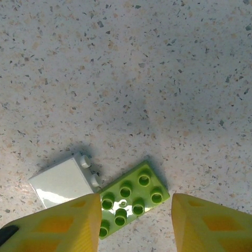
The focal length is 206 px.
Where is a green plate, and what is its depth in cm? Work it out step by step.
Position in the image: (129, 202)
Opposite edges: (113, 182), (136, 218)
Size in pixels = sqrt((136 - 113)^2 + (218 - 182)^2) = 43 px
Physical size: about 3.2 cm
Depth = focal length * physical size / size in pixels = 206 * 3.2 / 43 = 15.3 cm
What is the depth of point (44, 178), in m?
0.14
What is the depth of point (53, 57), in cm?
14.6
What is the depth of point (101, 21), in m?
0.14
